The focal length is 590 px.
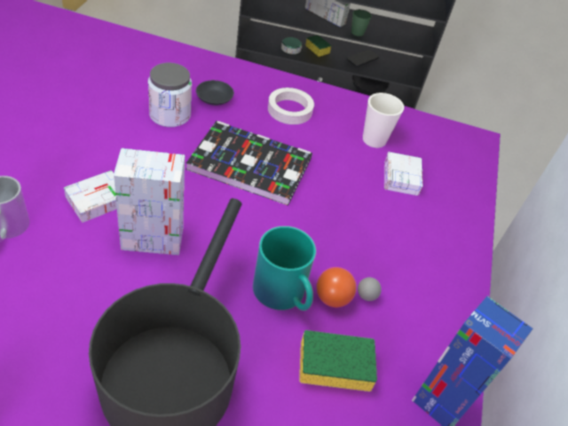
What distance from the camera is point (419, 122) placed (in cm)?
139.2

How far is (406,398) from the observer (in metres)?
0.913

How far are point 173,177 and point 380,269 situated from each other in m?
0.414

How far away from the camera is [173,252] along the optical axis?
40.52 inches

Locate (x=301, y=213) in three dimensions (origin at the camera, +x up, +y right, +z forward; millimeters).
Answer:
(-1, 33, 1144)

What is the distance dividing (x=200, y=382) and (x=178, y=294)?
135 millimetres

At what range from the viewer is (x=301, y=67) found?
2.767 m

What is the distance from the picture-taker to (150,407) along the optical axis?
841 mm

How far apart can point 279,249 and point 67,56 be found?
0.757m

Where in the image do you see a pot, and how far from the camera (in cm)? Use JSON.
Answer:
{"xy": [169, 350], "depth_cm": 90.6}

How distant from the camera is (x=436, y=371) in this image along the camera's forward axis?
0.835 m

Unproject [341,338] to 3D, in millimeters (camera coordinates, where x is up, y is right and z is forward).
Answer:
(-195, 89, 926)

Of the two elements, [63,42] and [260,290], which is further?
[63,42]

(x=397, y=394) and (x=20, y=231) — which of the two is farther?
(x=20, y=231)

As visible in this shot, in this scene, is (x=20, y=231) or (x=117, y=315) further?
(x=20, y=231)

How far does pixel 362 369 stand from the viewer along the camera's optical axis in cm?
89.5

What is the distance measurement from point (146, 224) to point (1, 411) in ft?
1.132

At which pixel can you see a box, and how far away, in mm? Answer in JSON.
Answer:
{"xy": [92, 196], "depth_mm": 1063}

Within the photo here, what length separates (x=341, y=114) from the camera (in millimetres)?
1374

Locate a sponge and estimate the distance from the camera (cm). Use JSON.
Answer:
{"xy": [337, 360], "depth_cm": 89.9}

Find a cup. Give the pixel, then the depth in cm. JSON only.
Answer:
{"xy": [381, 122], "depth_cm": 124.7}
